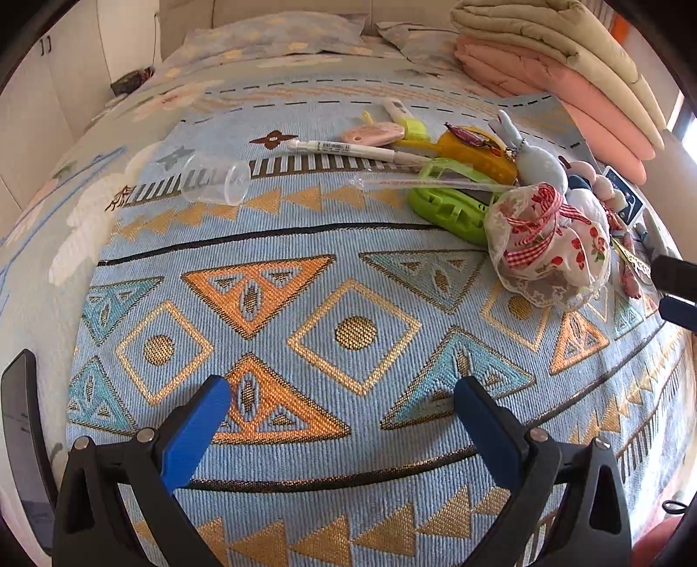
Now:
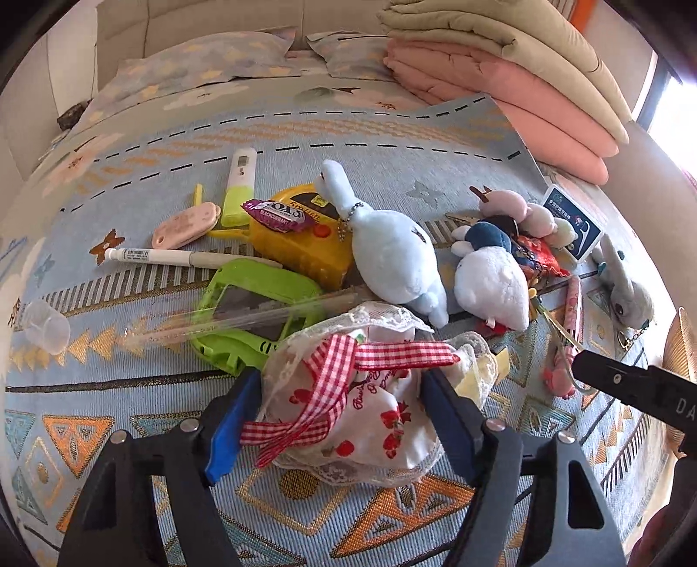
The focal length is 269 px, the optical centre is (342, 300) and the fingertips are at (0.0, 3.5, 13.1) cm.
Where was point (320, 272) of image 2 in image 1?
[499, 176]
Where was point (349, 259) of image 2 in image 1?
[516, 171]
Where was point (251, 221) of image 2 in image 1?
[443, 136]
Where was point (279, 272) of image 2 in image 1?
[472, 169]
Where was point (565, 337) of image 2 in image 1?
[629, 261]
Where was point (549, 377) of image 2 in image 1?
[625, 281]
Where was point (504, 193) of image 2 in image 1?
[581, 163]
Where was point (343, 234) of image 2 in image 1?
[509, 157]
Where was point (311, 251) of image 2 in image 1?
[494, 161]
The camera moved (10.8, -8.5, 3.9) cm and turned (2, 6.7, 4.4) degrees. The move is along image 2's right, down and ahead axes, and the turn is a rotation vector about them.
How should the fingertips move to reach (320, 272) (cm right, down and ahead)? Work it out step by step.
Match in image 1: (499, 176)
Lens distortion: too large to triangulate
Depth by eye ≈ 14.6 cm
Right of the camera = (x - centre x) × depth / focal length = (320 - 342) × 14.6 / 269 = -1.2 cm
Down from the camera = (y - centre y) × depth / focal length = (272 - 300) × 14.6 / 269 = -1.5 cm
Offset = (right, down, depth) - fingertips = (-1.2, -1.5, 14.6) - (0.0, 3.5, 13.1) = (-1.2, -5.0, 1.5) cm
If I closed now, would that point be between the fingertips? no
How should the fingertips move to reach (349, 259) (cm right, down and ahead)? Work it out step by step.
Match in image 1: (516, 171)
Lens distortion: too large to triangulate
Depth by eye ≈ 14.4 cm
Right of the camera = (x - centre x) × depth / focal length = (349 - 342) × 14.4 / 269 = 0.4 cm
Down from the camera = (y - centre y) × depth / focal length = (259 - 300) × 14.4 / 269 = -2.2 cm
Offset = (right, down, depth) - fingertips = (0.4, -2.2, 14.4) - (0.0, 3.5, 13.1) = (0.4, -5.7, 1.3) cm
If I closed now, would that point be between the fingertips? no
